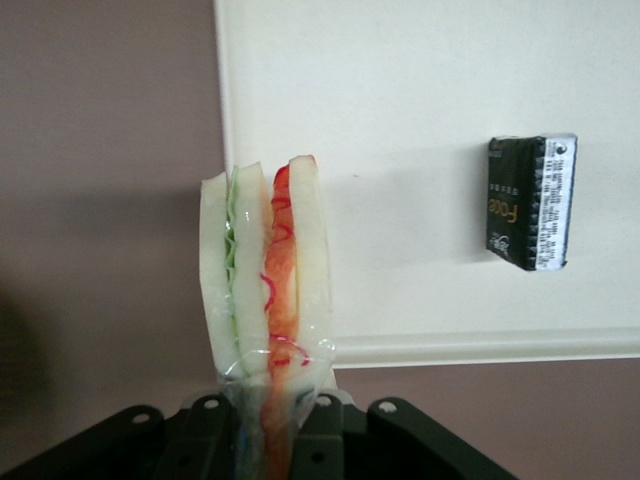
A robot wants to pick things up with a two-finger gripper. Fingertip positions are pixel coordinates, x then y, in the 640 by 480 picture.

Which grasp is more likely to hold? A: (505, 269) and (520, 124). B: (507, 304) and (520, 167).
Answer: A

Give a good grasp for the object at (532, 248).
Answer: [[470, 205], [574, 198]]

